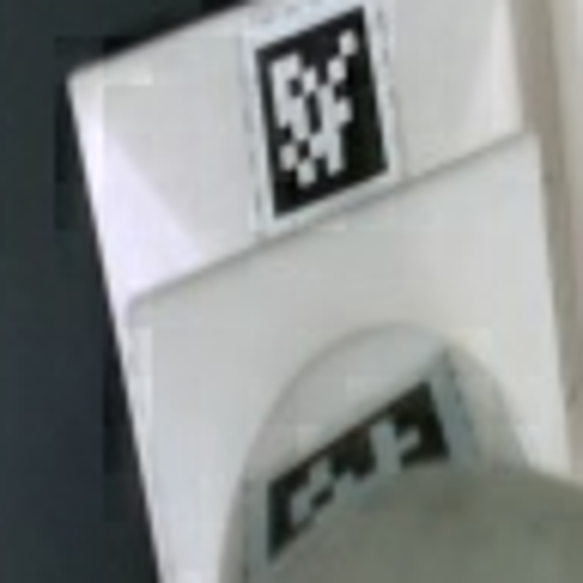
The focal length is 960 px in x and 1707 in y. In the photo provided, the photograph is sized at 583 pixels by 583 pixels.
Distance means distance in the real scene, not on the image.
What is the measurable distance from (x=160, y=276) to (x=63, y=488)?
0.121 feet

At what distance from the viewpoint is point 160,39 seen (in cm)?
18.7

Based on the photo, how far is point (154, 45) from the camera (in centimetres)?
18.0

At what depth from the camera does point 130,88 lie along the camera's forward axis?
180mm

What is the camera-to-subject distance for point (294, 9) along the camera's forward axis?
0.18 meters

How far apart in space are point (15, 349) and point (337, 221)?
0.09 m

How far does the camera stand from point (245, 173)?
0.17 m

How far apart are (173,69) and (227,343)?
0.05m

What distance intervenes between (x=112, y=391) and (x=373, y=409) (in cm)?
8.9

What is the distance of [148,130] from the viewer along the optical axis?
0.588ft

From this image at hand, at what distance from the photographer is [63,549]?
7.83 inches

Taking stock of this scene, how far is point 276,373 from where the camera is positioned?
13.4cm

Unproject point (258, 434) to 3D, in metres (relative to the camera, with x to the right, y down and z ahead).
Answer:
(-0.005, 0.011, 0.130)

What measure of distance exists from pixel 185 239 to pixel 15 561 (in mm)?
55

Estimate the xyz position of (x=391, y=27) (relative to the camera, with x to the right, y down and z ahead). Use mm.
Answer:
(18, -27, 175)

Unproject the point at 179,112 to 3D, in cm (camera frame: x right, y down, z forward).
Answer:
(-2.0, -1.8, 17.8)

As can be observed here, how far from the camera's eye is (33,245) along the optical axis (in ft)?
0.63
